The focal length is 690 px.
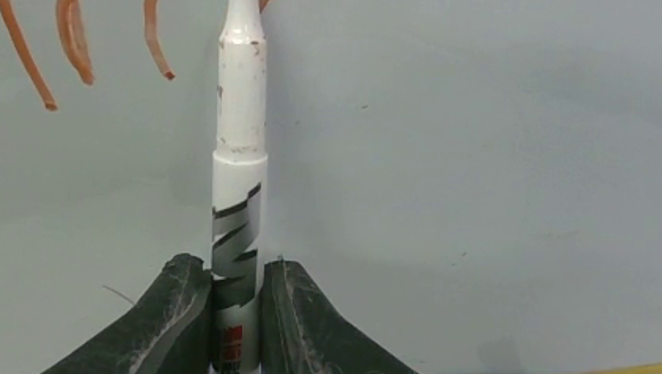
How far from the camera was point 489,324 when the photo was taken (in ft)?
0.659

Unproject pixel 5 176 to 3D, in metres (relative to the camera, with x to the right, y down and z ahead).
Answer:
(-0.067, -0.002, 0.134)

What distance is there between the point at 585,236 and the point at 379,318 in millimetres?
57

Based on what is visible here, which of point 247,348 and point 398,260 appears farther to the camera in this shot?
point 398,260

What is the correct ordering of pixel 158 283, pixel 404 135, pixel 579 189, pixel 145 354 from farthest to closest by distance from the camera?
pixel 579 189 > pixel 404 135 > pixel 158 283 > pixel 145 354

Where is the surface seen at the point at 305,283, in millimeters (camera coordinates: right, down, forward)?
(-5, 17, 123)

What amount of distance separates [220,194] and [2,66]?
0.045m

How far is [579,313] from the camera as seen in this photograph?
0.203 meters

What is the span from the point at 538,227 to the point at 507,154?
2.9 cm

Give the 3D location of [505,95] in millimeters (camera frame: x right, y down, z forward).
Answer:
(34, -18, 139)

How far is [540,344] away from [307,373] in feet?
0.487

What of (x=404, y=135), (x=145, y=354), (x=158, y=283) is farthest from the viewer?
(x=404, y=135)

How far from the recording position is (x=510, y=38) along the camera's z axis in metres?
0.130

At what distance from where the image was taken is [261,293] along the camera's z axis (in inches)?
5.12

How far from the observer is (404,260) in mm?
174

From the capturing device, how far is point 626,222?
175 mm

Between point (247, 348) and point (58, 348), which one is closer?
point (247, 348)

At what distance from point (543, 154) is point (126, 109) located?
88 millimetres

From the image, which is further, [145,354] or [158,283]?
[158,283]

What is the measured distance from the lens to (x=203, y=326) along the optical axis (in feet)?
0.358

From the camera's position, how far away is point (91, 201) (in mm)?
144

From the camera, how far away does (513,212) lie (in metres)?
0.166

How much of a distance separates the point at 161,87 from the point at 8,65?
27mm
